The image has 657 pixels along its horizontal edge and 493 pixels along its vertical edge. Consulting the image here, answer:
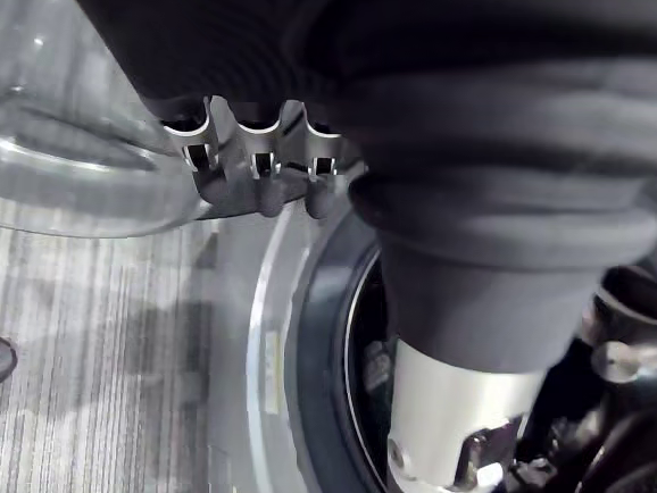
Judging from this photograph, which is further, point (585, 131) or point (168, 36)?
point (168, 36)

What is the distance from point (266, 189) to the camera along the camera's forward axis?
7.63 inches

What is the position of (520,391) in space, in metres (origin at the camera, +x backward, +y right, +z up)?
(-0.068, 0.039, -0.030)

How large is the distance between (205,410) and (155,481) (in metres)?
0.106

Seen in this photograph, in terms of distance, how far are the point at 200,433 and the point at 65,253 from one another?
334 millimetres

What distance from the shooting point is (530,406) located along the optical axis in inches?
2.87

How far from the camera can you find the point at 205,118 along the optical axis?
14.6 centimetres

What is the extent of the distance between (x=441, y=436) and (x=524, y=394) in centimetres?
2.2

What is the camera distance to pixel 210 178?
16.6 centimetres

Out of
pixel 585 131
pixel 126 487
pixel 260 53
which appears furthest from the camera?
pixel 126 487

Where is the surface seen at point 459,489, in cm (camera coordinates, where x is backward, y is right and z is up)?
(-8.4, 3.3, -6.2)

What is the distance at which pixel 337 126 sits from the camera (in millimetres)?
64

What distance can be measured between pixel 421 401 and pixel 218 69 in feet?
0.281

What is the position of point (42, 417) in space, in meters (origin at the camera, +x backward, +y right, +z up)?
(-0.447, -0.373, -0.223)

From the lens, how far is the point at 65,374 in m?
0.470

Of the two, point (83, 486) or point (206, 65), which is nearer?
point (206, 65)

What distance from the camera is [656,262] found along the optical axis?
0.162 meters

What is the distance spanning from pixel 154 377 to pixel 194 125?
0.494 m

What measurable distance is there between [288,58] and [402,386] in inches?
2.94

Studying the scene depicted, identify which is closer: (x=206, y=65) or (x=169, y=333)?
(x=206, y=65)

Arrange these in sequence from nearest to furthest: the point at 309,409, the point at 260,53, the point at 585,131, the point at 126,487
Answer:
1. the point at 585,131
2. the point at 260,53
3. the point at 309,409
4. the point at 126,487

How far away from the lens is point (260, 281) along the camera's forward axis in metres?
0.351

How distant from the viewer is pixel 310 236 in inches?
14.59
